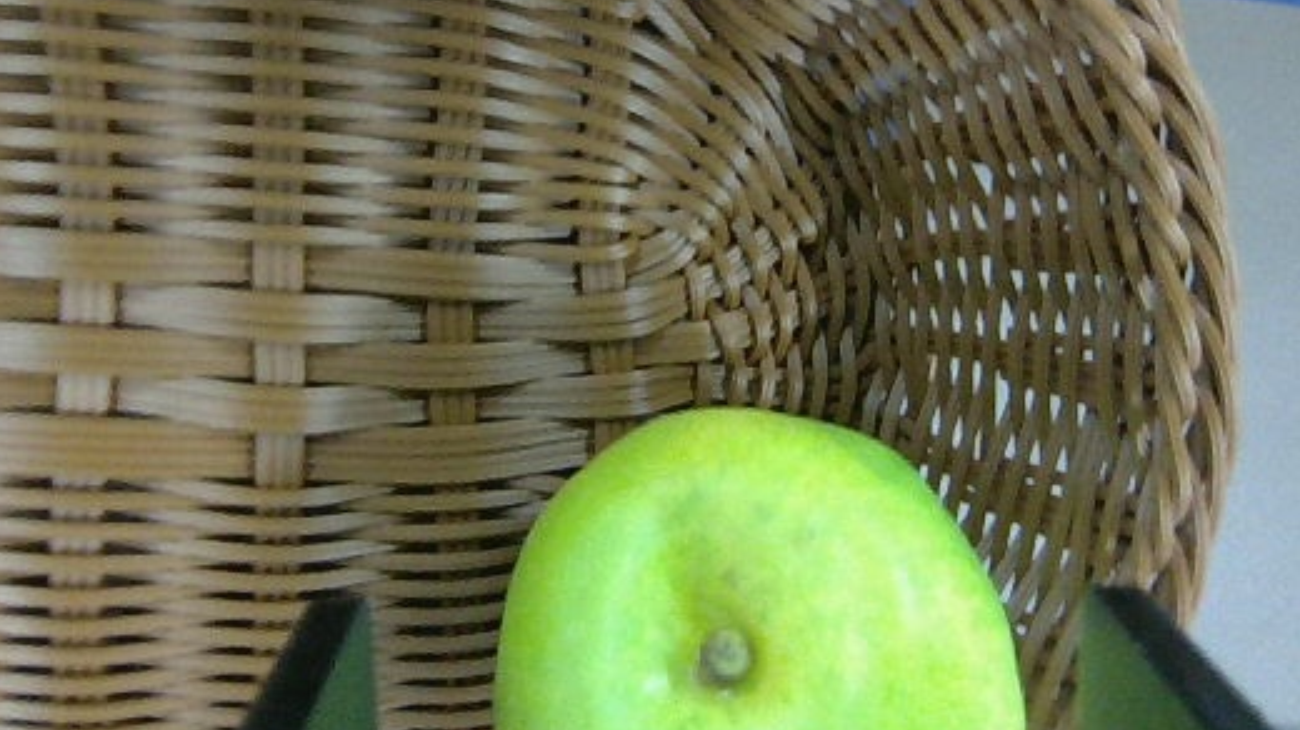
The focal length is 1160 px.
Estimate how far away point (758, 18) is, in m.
0.225
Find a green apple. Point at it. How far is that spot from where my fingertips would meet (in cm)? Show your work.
Where the fingertips would meet: at (718, 618), depth ≈ 16.0 cm
Green apple: at (758, 636), depth ≈ 17.7 cm
Forward = object depth - fingertip depth = 17.7 - 16.0 = 1.7 cm
Right of the fingertips ≈ 0.7 cm
Down from the fingertips ≈ 0.9 cm
Total distance = √(forward² + right² + down²) = √(1.7² + 0.7² + 0.9²) = 2.0 cm
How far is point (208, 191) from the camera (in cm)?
20.3
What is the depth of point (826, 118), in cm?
23.3
